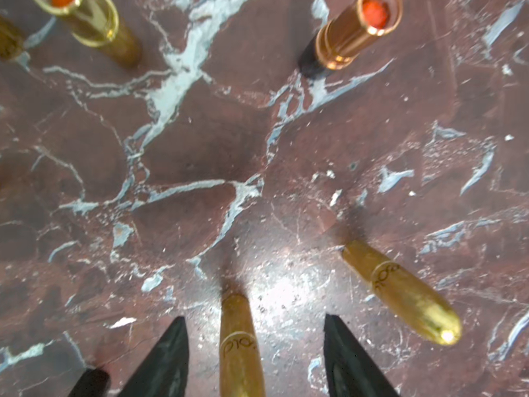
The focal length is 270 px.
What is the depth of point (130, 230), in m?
0.151
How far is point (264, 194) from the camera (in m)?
0.159
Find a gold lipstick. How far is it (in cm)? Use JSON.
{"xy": [242, 355], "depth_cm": 11.7}
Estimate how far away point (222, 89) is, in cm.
14.9
